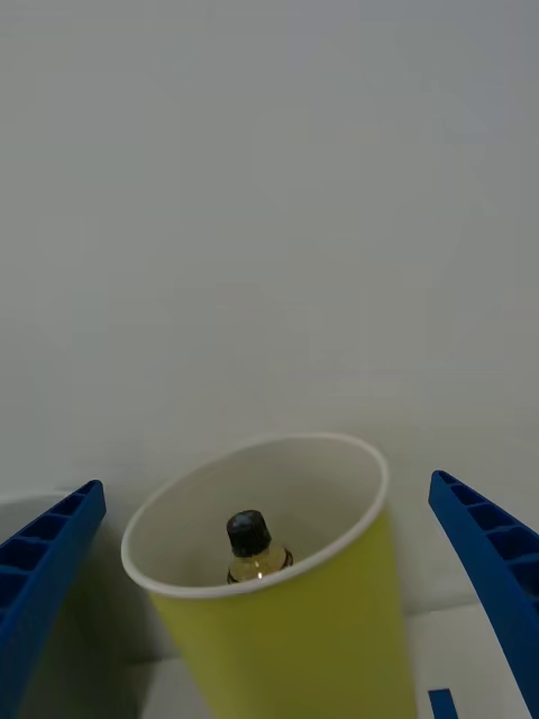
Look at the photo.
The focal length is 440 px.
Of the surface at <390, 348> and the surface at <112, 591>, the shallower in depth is the surface at <390, 348>.
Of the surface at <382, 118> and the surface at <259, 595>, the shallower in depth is the surface at <259, 595>.
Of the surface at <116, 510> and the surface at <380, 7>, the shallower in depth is the surface at <380, 7>.
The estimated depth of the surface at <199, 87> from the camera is 355 mm.
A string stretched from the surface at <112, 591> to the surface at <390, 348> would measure 396 mm.
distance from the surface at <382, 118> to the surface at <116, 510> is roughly 446 mm
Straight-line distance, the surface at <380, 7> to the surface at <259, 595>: 422 mm.
